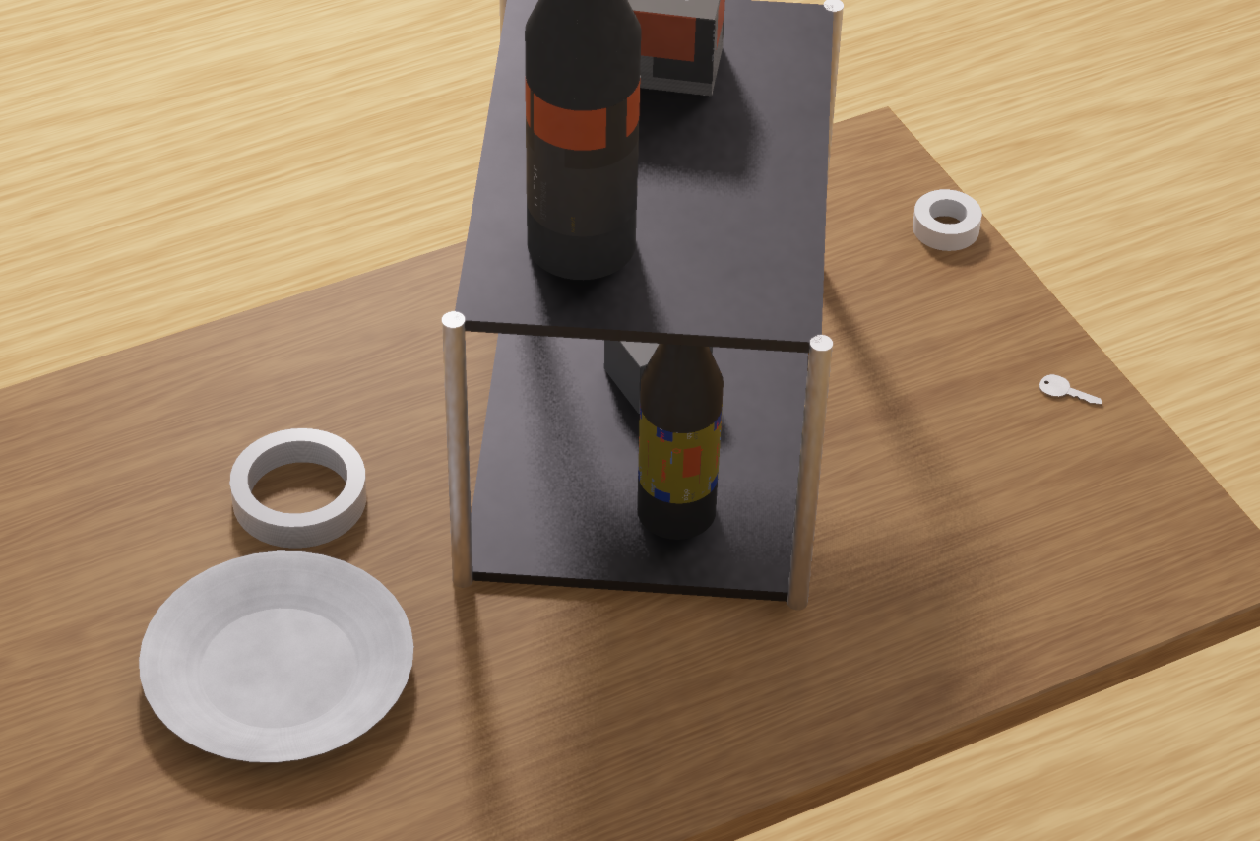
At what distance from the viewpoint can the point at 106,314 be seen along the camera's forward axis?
3.31 m

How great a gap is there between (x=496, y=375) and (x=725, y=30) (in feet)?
1.09

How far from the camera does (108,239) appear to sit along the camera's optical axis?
3400 millimetres

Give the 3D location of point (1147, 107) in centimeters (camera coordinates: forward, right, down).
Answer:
(360.9, 65.8, -39.7)

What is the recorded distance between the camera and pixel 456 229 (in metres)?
3.42

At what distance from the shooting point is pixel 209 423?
222.7 cm

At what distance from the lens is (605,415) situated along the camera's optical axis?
2.23 m

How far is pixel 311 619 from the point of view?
6.837 feet

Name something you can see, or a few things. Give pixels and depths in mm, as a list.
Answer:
- bottle (679, 441): 2061 mm
- key (1063, 389): 2267 mm

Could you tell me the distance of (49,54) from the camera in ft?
11.96

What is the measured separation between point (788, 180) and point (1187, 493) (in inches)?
16.63

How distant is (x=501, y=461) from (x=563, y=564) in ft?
0.38

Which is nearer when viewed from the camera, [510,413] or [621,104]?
[621,104]

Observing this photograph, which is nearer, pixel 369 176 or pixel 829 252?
pixel 829 252

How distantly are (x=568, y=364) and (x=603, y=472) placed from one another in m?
0.12

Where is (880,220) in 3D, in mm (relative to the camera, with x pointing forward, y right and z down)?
(2410, 213, -170)

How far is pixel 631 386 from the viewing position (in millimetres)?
2222

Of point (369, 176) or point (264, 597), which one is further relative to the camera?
point (369, 176)
